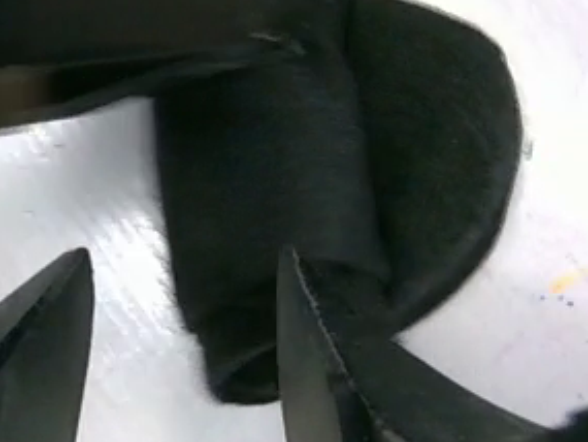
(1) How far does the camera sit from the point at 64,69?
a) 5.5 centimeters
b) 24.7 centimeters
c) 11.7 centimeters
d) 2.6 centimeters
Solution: c
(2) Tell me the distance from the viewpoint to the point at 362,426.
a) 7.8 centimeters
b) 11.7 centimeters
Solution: a
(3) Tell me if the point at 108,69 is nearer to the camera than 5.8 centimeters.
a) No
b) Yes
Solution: a
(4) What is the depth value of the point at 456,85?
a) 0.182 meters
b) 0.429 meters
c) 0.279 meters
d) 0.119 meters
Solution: a
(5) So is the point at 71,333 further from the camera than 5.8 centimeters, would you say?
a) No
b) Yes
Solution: b
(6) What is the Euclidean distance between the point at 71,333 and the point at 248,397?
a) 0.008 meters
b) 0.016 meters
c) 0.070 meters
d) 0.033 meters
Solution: c
